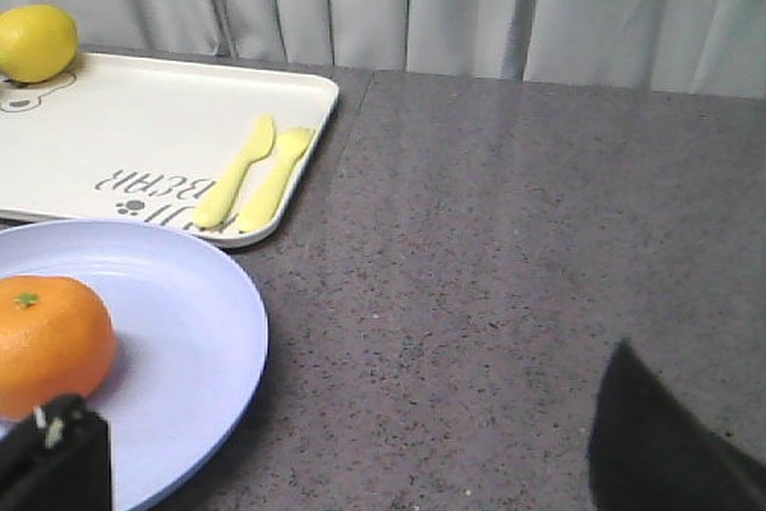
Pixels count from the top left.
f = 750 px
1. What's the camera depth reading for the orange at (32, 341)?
Somewhere near 338 mm.
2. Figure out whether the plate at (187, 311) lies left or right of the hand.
Left for the plate at (187, 311).
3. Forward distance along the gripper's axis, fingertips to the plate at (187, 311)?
287 mm from the fingertips.
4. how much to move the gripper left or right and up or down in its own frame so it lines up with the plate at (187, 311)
The gripper should go 86 mm left and 119 mm down.
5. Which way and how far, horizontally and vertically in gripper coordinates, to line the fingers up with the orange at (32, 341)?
Move 138 mm left and 92 mm down.
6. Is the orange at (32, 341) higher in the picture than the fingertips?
Yes.
